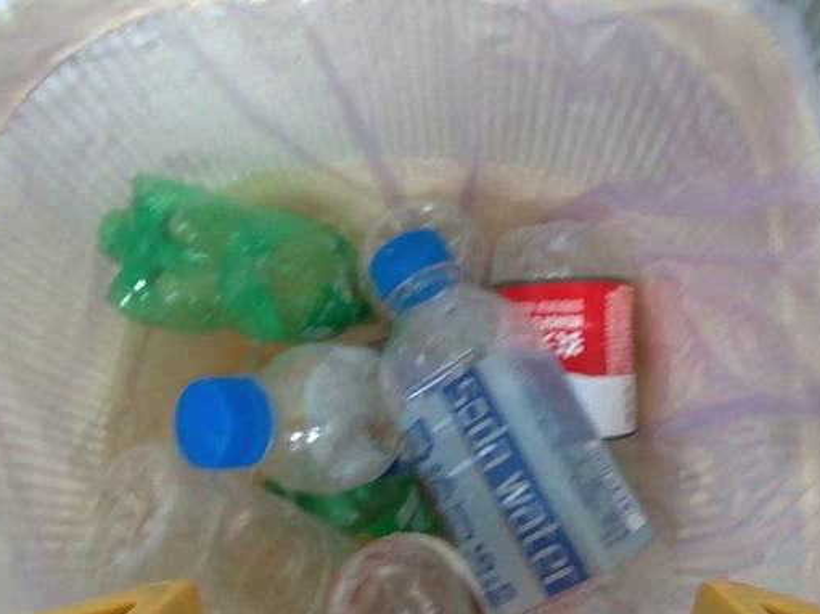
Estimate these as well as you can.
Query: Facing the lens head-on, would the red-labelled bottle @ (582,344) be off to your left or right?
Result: left
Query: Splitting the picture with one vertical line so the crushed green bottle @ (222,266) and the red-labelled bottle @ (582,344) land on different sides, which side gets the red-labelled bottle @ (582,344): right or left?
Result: right
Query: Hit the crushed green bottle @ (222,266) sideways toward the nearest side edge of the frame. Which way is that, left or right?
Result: left
